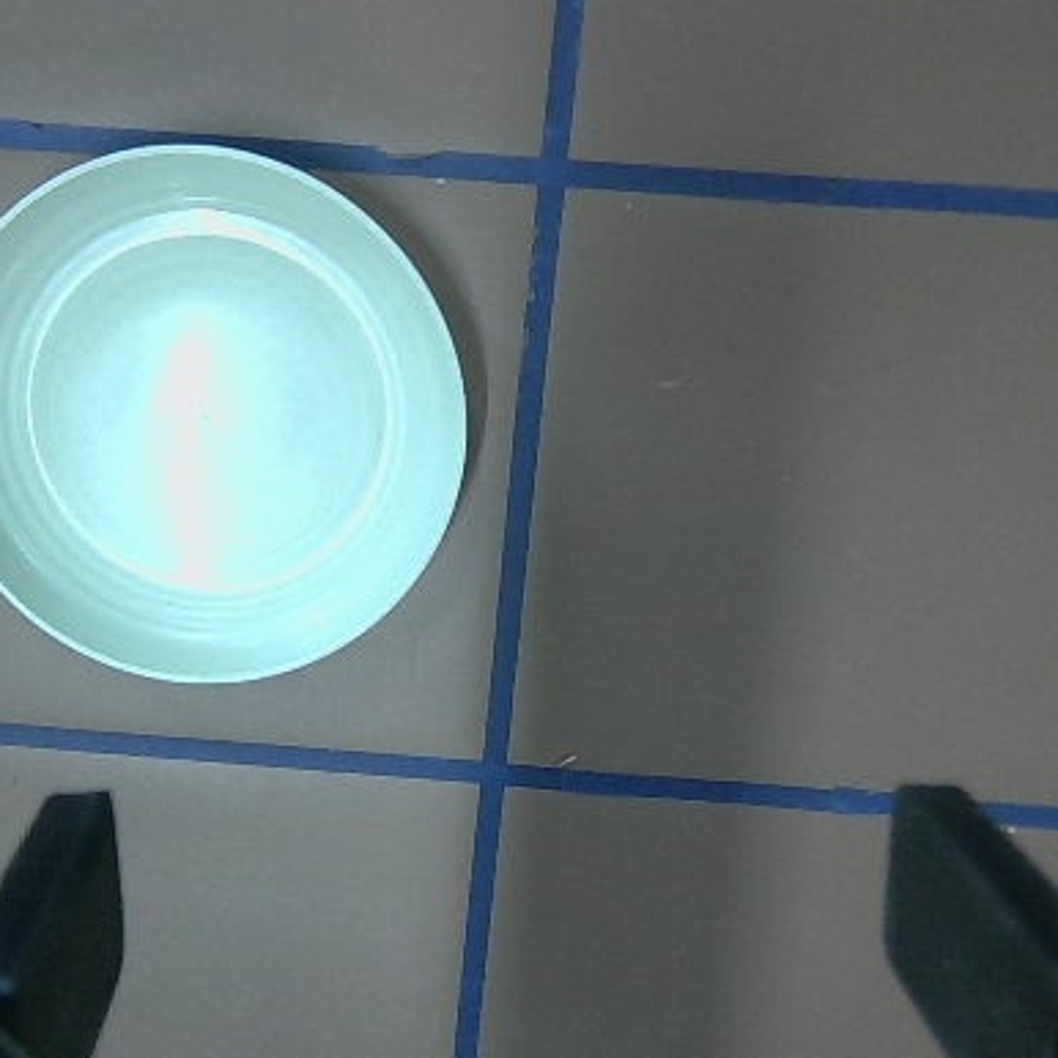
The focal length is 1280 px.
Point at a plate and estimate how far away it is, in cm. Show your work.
Pixel: (195, 396)
Opposite edges: (195, 146), (195, 681)
Span in the image = 681 − 146 = 535 px
Real span ≈ 19.7 cm
Depth = focal length × real span ÷ span in the image = 1280 × 19.7 ÷ 535 = 47.1 cm
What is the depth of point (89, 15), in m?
0.459
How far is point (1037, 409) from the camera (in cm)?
47.5
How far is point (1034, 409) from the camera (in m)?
0.475
